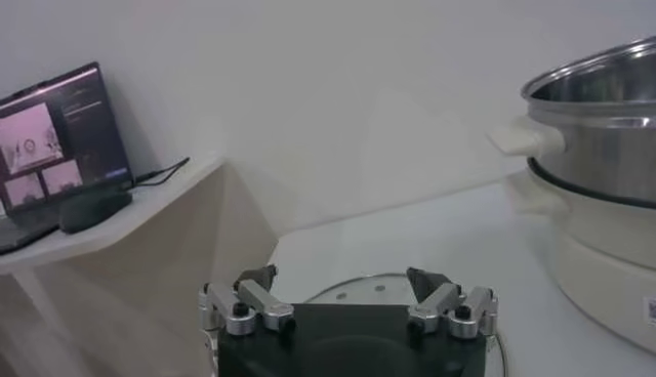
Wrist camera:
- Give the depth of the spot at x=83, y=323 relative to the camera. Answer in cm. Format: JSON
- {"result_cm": 92.6}
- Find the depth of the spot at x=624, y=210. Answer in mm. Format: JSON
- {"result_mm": 242}
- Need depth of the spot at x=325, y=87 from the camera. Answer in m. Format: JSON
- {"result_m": 0.634}
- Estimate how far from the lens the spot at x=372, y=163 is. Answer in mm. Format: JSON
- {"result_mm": 672}
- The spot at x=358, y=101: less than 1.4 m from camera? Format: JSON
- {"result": true}
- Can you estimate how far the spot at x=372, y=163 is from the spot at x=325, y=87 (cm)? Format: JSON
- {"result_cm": 17.2}
